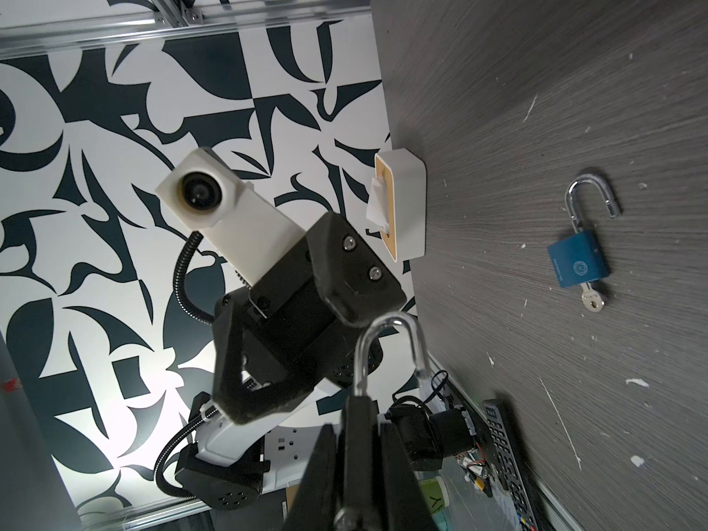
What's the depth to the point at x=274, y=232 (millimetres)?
The camera is 183 millimetres from the point at x=274, y=232.

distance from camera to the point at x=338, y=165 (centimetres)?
72.7 centimetres from the camera.

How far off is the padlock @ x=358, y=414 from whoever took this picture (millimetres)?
Estimated at 85 millimetres.

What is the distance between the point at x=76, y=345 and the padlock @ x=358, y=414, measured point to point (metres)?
Best guess: 0.900 metres.

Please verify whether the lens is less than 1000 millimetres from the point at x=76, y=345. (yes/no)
yes

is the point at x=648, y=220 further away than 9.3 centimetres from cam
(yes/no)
yes

